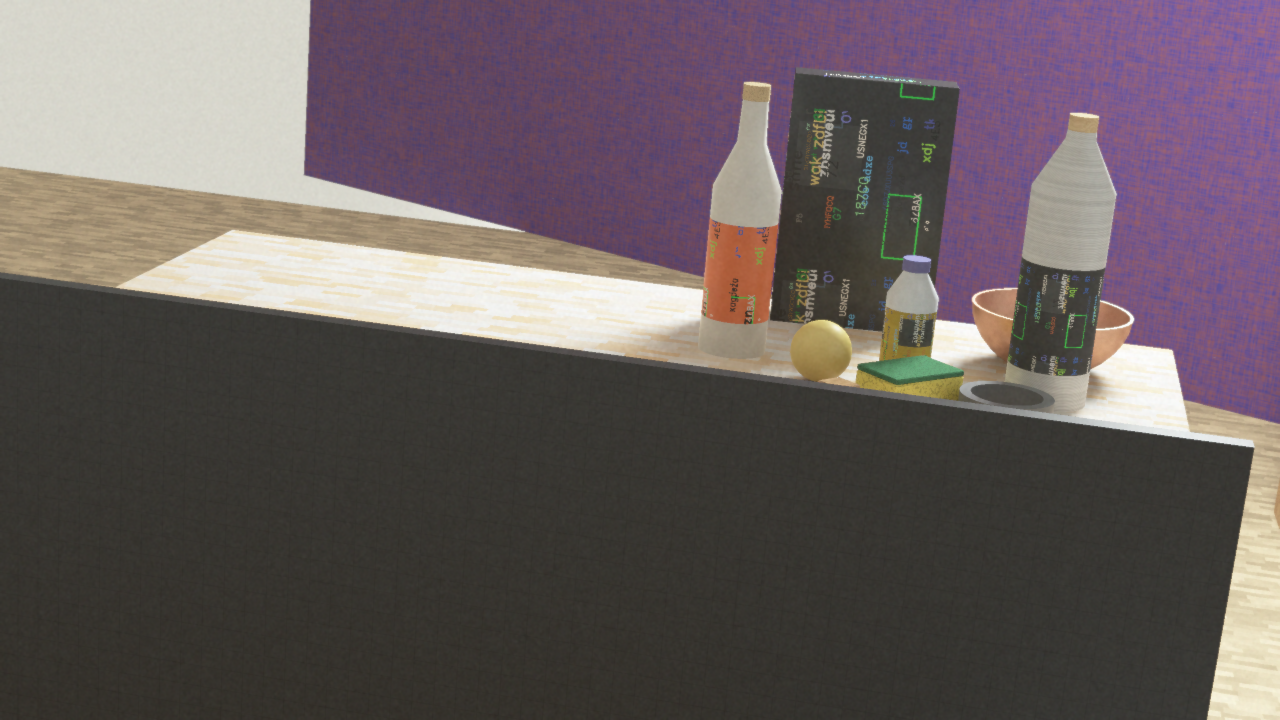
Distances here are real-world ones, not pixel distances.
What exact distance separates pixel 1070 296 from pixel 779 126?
4.27 meters

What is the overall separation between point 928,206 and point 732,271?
293 millimetres

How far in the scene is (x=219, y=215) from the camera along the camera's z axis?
6897 mm

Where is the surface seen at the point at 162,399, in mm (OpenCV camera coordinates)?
(-445, 37, 1875)

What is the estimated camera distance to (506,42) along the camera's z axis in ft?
22.82

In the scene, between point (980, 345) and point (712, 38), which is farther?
point (712, 38)

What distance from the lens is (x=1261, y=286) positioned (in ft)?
17.91

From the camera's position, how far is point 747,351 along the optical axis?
224.2 cm

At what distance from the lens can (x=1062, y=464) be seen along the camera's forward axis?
5.646 feet

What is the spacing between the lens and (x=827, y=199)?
7.784 feet

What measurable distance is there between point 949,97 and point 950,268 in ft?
12.31

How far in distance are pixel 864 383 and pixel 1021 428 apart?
1.317 feet

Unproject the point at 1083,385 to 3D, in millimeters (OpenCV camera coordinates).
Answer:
(474, 27, 2149)

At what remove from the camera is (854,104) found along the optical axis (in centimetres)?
234.1

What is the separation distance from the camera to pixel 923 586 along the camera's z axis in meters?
1.77

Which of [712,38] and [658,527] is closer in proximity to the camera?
[658,527]

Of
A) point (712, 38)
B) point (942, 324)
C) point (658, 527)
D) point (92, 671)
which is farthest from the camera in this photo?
point (712, 38)
